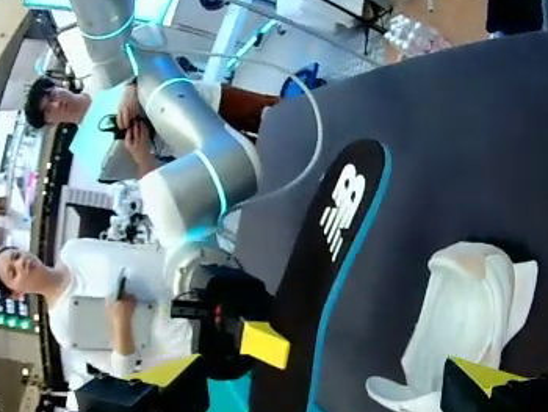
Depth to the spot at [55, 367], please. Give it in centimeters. About 585.7 centimeters
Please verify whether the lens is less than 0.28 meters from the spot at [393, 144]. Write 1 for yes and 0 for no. 0
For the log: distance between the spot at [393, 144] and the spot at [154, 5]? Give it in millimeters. About 1135 millimeters
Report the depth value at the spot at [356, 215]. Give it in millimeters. About 187 millimeters
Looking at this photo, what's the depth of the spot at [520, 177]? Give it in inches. About 11.6 inches
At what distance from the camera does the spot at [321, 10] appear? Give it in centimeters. About 176.2 centimeters
